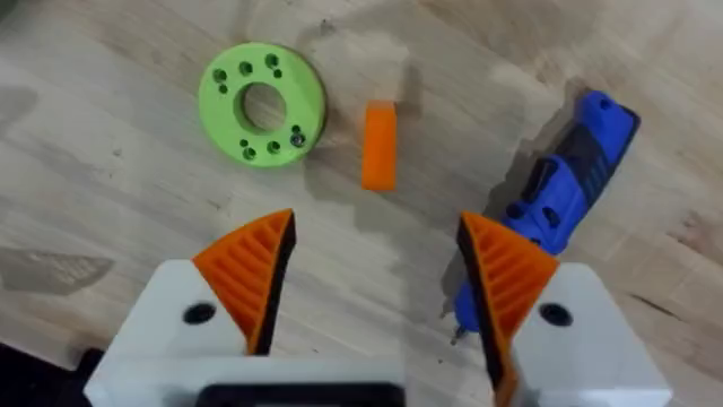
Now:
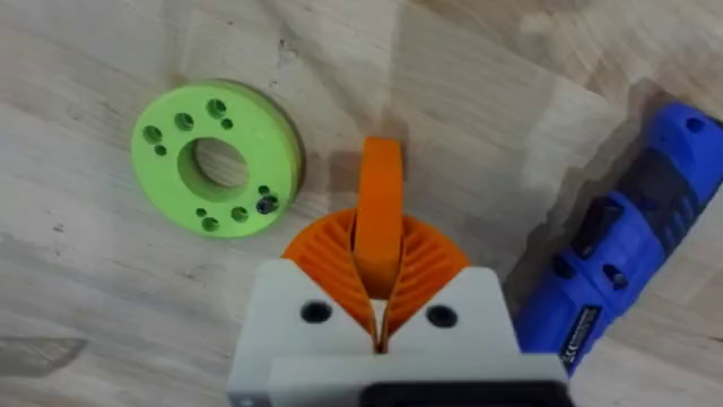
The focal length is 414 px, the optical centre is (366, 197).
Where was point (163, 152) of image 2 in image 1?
[224, 90]
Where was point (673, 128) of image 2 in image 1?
[593, 108]
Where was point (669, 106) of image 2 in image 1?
[590, 93]
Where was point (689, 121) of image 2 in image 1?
[602, 102]
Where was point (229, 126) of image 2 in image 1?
[279, 75]
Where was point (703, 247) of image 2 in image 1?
[618, 213]
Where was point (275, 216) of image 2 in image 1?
[301, 151]
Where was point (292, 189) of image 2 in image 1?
[317, 131]
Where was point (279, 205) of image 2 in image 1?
[306, 142]
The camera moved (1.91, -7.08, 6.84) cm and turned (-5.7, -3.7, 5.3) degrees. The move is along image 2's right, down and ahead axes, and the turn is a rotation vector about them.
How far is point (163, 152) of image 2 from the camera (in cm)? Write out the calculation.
In image 1: (224, 90)
Lens distortion: small
Without the rotation = (224, 90) rotated by (5.7, 3.7, -5.3) degrees = (238, 60)
Shift in y = 60 - 152 = -92 px
Pixels from centre = 60 - 197 = -137 px
Depth = (focal length × move down - pixels from centre × move ahead) / shift = (414 × (-7.08) - (-137) × 6.84) / (-92) = (-2931.12 - (-937.08)) / (-92) = -1994.04 / (-92) = 21.7 cm
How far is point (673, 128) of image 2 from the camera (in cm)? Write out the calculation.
In image 1: (593, 108)
Lens distortion: small
Without the rotation = (593, 108) rotated by (5.7, 3.7, -5.3) degrees = (625, 36)
Shift in y = 36 - 128 = -92 px
Pixels from centre = 36 - 197 = -161 px
Depth = (focal length × move down - pixels from centre × move ahead) / shift = (414 × (-7.08) - (-161) × 6.84) / (-92) = (-2931.12 - (-1101.24)) / (-92) = -1829.88 / (-92) = 19.9 cm
